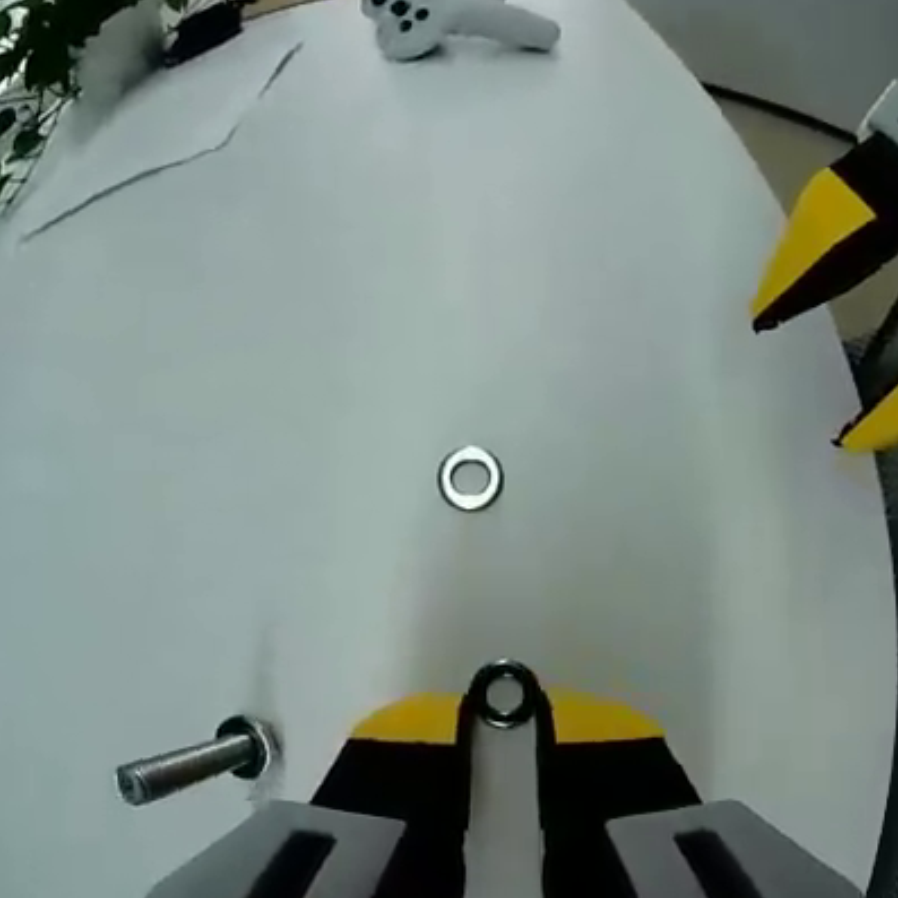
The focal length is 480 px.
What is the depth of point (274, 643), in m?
0.134
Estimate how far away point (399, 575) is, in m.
0.140
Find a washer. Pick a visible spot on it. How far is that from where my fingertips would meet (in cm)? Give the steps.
Where the fingertips would meet: at (484, 666), depth ≈ 12.4 cm
Washer: at (471, 453), depth ≈ 15.1 cm
Forward = object depth − fingertip depth = 15.1 − 12.4 = 2.7 cm
Right of the fingertips ≈ -0.4 cm
Down from the fingertips ≈ -5.9 cm
Straight-line distance = √(forward² + right² + down²) = √(2.7² + (-0.4)² + (-5.9)²) = 6.5 cm
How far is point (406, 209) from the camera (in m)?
0.187
